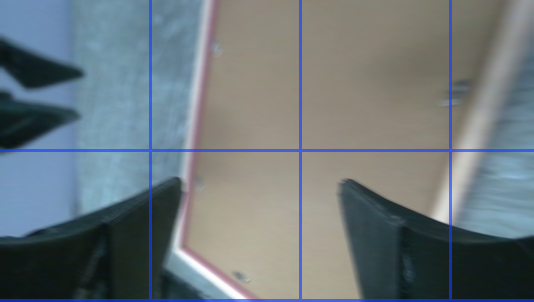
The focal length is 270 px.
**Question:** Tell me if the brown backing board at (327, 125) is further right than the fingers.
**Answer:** Yes.

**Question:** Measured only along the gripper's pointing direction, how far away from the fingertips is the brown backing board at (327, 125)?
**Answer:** 13 cm.

